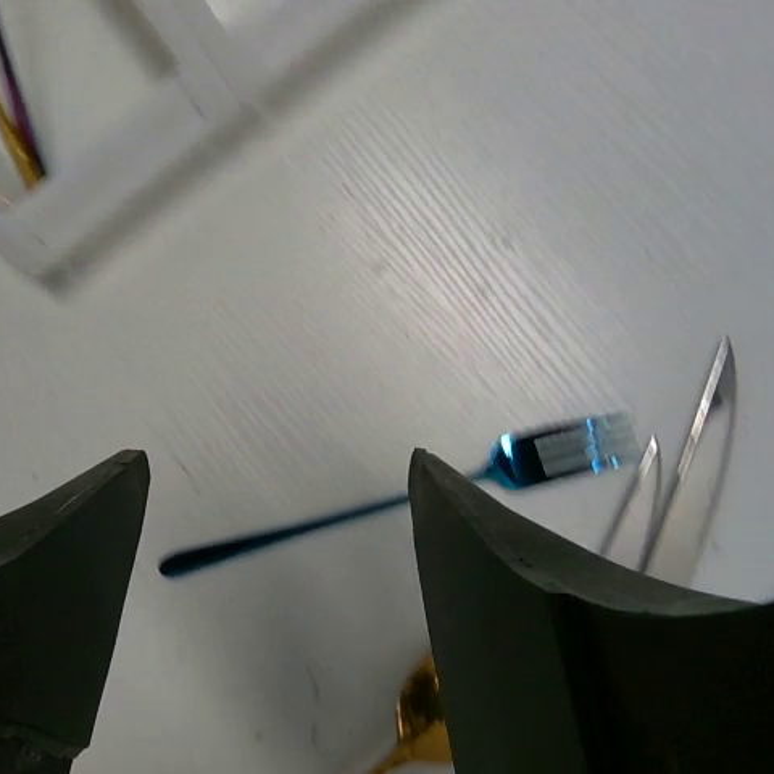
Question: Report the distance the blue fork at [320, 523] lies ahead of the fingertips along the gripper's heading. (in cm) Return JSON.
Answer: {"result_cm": 5.5}

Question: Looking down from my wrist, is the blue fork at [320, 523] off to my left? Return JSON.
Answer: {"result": false}

